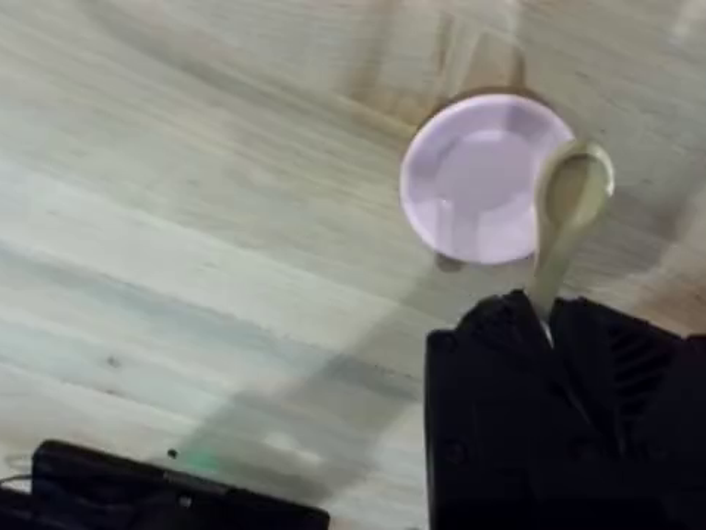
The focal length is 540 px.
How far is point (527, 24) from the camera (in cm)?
20.7
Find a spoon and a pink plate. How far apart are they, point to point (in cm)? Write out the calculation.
Spoon: at (577, 178), depth ≈ 19.0 cm
Pink plate: at (483, 147), depth ≈ 23.0 cm
Gap across the image ≈ 3.5 cm
Depth gap = 23.0 - 19.0 = 4.0 cm
Total distance = sqrt(gap across the image^2 + depth gap^2) = sqrt(3.5^2 + 4.0^2) = 5.3 cm
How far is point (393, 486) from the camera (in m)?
0.372
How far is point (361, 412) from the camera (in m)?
0.332
